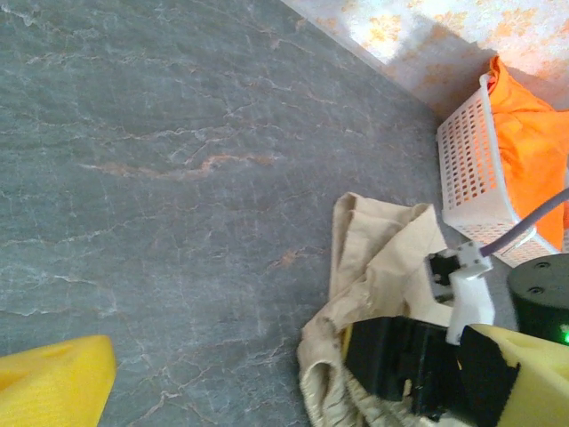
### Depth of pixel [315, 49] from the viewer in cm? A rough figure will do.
47 centimeters

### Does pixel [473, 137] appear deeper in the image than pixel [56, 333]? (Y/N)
Y

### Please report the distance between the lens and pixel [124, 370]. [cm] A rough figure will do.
22 centimeters

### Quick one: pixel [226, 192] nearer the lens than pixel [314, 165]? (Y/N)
Y

